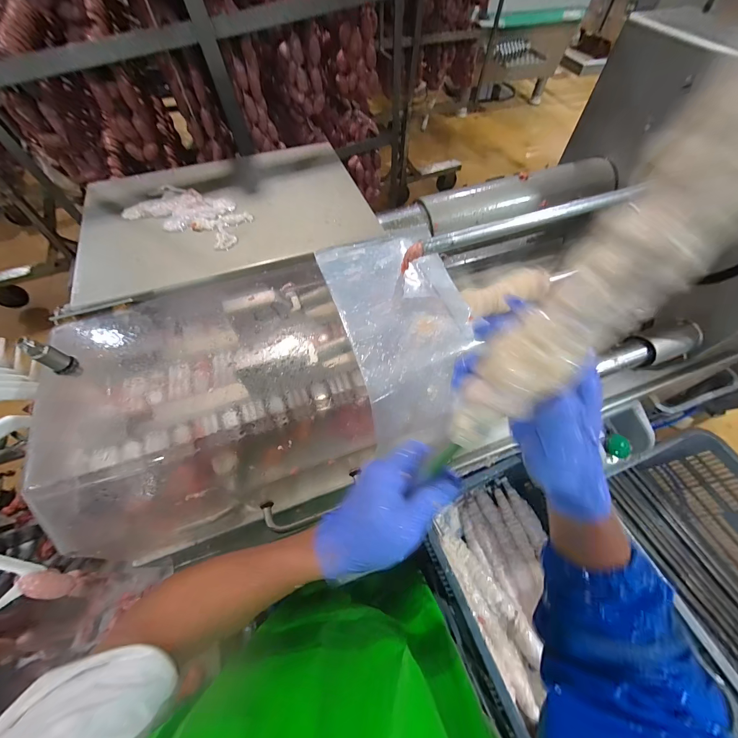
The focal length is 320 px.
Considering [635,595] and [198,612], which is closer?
[635,595]

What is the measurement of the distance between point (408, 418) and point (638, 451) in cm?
64.2

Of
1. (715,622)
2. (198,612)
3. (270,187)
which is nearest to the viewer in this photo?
(198,612)

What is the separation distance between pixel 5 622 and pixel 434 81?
306.3 centimetres

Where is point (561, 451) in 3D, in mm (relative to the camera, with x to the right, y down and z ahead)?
(119, 51, 196)

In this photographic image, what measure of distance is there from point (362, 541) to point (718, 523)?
3.615 ft

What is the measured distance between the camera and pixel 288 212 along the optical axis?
58.0cm

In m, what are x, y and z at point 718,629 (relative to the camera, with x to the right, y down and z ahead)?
(0.866, 0.647, 0.783)

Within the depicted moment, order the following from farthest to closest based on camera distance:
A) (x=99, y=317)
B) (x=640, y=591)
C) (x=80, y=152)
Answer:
1. (x=80, y=152)
2. (x=99, y=317)
3. (x=640, y=591)

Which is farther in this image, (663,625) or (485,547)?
(485,547)

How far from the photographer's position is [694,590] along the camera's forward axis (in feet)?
2.708

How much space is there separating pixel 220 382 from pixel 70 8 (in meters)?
1.009

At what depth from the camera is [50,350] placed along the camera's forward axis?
331 mm

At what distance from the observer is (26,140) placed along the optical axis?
802 mm

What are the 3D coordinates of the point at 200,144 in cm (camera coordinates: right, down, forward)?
(-53.1, -70.7, 99.6)

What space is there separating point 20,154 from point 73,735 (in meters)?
1.150

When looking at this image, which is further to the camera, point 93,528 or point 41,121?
point 41,121

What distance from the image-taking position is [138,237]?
55.0 centimetres

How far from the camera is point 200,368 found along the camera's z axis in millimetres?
447

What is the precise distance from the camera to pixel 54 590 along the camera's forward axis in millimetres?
443

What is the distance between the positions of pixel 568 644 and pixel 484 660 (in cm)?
39.6

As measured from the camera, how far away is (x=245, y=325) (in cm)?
39.0

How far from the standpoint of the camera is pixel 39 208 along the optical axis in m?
1.825
